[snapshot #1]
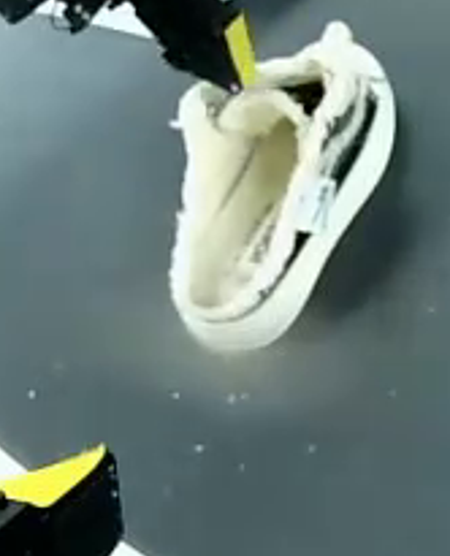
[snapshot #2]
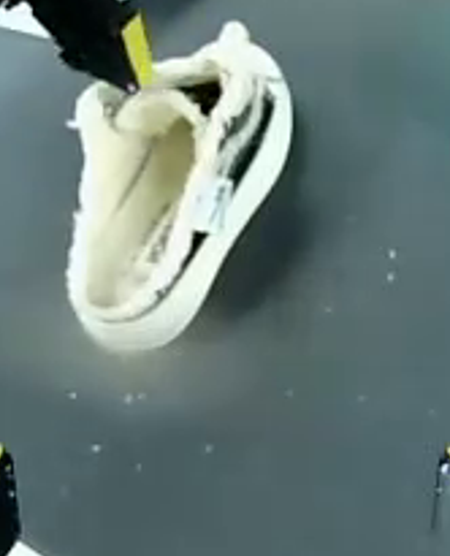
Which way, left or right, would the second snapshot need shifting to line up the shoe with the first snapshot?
right

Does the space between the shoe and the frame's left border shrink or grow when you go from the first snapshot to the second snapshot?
shrink

